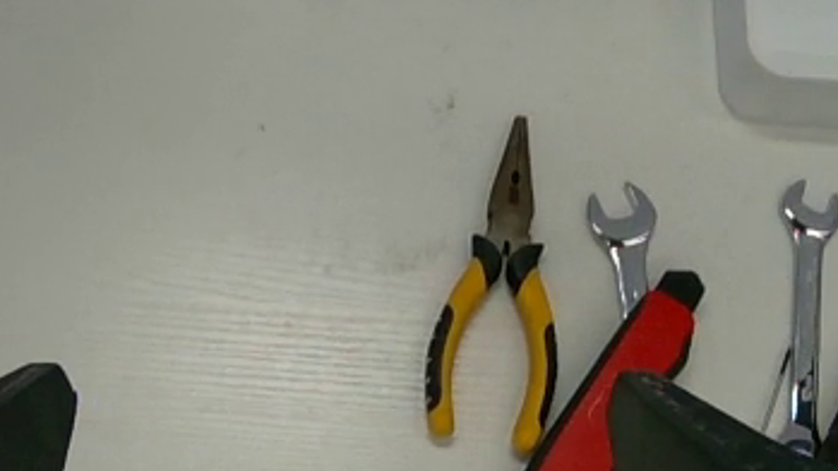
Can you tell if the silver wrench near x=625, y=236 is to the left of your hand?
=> No
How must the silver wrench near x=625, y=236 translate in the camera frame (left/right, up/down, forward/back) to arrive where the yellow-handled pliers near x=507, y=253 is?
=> 2.2 inches left, then 0.3 inches down, then 0.4 inches back
